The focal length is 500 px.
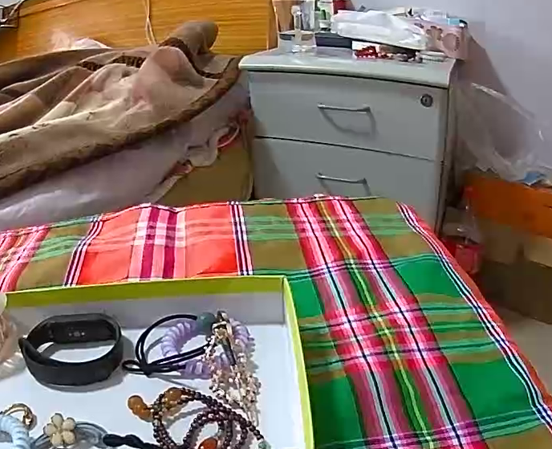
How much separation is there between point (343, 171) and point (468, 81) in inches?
17.30

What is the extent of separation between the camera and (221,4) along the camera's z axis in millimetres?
1316

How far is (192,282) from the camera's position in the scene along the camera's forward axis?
304 mm

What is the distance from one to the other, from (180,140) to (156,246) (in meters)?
0.505

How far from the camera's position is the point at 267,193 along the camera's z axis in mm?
1054

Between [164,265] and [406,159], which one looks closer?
[164,265]

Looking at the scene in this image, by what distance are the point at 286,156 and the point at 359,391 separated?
2.561ft

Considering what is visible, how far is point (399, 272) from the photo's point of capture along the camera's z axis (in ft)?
1.201

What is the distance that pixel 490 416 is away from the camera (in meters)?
0.241

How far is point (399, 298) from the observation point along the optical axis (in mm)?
334

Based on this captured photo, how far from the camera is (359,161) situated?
94.8cm

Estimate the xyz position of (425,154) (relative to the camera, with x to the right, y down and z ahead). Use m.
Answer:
(0.279, -0.138, 0.889)

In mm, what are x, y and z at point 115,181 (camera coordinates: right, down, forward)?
(-241, -72, 729)

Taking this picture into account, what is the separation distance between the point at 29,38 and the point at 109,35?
0.434 metres

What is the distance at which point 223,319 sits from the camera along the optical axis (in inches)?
11.48

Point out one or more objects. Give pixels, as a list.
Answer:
- black wristband (71, 348)

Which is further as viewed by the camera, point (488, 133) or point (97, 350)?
point (488, 133)

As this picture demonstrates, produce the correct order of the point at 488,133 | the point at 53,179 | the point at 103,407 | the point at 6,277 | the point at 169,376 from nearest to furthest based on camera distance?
the point at 103,407 → the point at 169,376 → the point at 6,277 → the point at 53,179 → the point at 488,133
